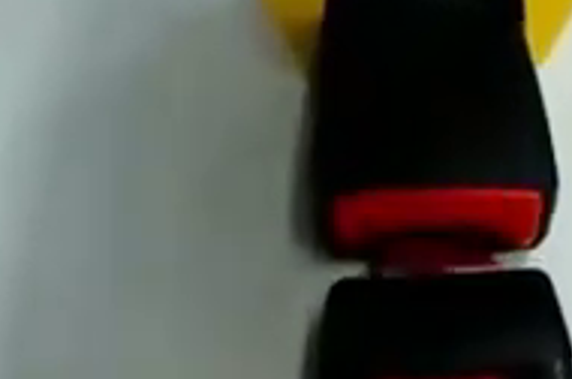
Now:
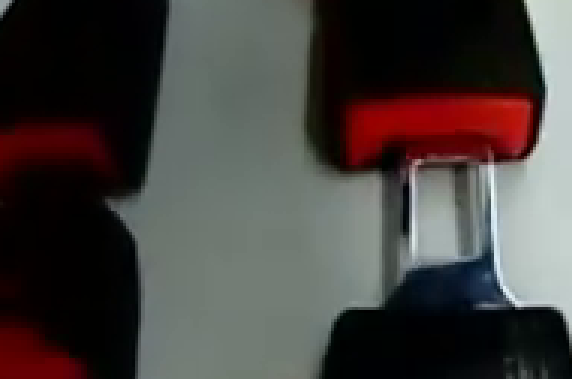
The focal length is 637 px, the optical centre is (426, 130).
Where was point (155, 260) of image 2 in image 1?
hidden
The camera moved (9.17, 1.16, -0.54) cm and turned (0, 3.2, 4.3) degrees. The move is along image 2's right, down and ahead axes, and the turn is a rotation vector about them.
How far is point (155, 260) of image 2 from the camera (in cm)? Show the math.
Match in image 1: hidden, so can't triangulate
Estimated depth ≈ 14.6 cm
